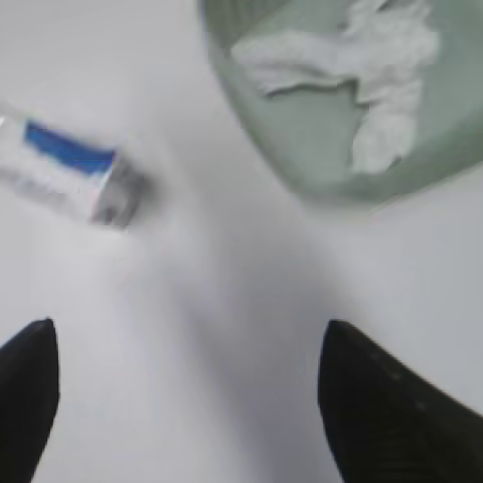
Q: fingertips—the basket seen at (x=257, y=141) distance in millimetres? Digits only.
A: 243
